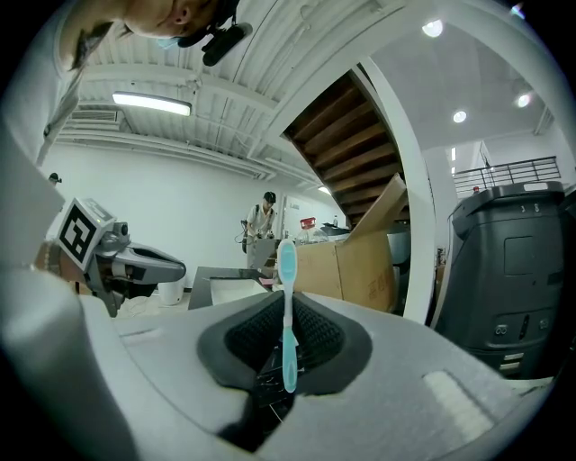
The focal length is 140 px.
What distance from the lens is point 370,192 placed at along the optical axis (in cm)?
183.4

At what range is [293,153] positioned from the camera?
2131mm

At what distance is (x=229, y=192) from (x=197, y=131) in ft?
4.19

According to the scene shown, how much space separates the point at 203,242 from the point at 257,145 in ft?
6.36

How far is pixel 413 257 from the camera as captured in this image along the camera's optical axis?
0.41 meters

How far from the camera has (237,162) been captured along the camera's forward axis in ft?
7.49

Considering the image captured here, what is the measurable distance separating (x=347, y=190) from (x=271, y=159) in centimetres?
142.0

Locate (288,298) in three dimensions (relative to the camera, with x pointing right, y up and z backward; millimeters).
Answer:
(0, -59, -103)

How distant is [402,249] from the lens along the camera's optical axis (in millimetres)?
1026

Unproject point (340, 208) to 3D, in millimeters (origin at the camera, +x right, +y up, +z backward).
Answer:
(951, 322, -2348)

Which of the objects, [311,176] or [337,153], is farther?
[311,176]

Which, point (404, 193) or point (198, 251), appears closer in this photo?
point (404, 193)

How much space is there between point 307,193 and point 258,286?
3.12 metres

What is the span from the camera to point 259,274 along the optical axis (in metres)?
1.04

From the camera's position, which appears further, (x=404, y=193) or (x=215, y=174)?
(x=215, y=174)

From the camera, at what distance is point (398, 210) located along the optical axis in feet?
1.91

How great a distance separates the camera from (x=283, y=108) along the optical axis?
1274mm
